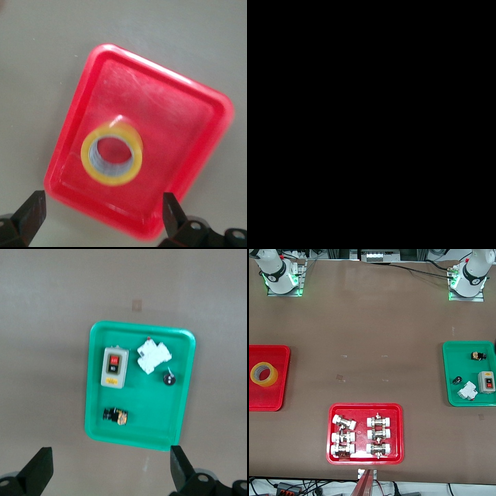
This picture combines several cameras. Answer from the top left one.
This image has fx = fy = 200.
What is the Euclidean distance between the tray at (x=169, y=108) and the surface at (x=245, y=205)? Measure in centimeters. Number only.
25.1
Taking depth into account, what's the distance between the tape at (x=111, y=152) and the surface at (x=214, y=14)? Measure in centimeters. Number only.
30.5
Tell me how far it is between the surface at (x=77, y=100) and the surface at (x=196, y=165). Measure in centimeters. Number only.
24.7
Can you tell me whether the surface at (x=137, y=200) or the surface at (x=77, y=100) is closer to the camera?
surface at (x=77, y=100)
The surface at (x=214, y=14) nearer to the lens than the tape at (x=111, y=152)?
Yes
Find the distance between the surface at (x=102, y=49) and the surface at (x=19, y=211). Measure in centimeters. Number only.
27.9
